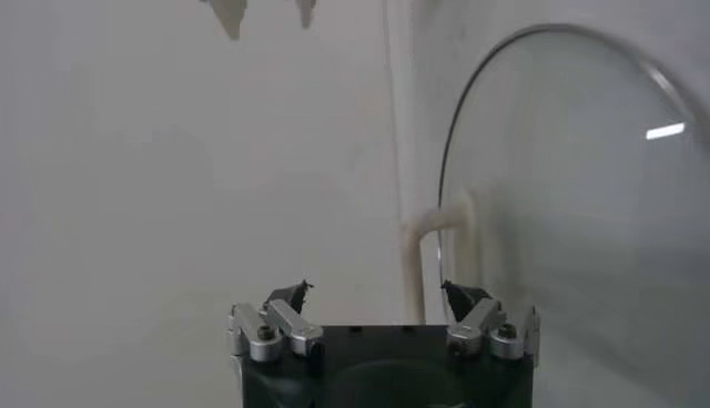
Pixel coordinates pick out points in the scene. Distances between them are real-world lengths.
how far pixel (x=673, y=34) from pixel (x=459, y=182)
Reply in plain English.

About 204 millimeters apart.

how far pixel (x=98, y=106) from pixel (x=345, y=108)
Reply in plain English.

About 368 millimeters apart.

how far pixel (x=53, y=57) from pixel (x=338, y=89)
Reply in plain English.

About 416 millimeters apart.

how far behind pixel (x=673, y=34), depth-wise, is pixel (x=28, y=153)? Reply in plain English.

Just about 397 millimeters.

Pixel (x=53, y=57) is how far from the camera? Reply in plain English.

It's 522 millimeters away.

